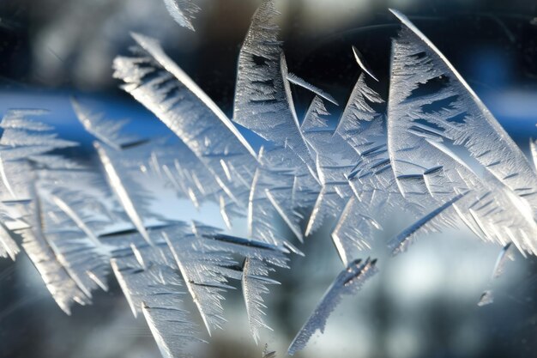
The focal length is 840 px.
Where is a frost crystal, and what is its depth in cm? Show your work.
Position in the image: (334, 299)
Edge pixels: (288, 353), (369, 259)
Apparent size = √((369 − 288)² + (353 − 259)²) = 124 px
True size ≈ 1.4 cm
Depth = focal length × true size / apparent size = 840 × 1.4 / 124 = 9.5 cm
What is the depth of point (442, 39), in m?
0.09
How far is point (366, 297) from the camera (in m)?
0.10
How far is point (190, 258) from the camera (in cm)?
9.5
